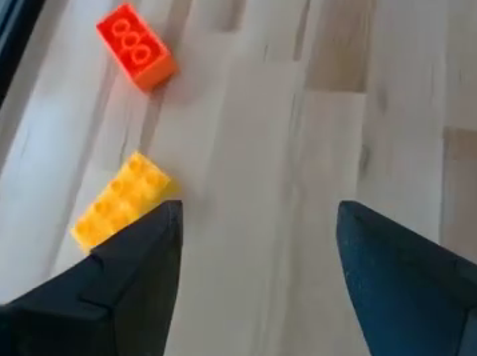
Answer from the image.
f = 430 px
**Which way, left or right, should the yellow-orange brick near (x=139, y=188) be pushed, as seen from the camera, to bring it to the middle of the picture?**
right

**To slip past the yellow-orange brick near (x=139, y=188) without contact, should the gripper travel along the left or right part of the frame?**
right

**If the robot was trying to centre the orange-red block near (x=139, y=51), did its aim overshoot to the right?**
yes

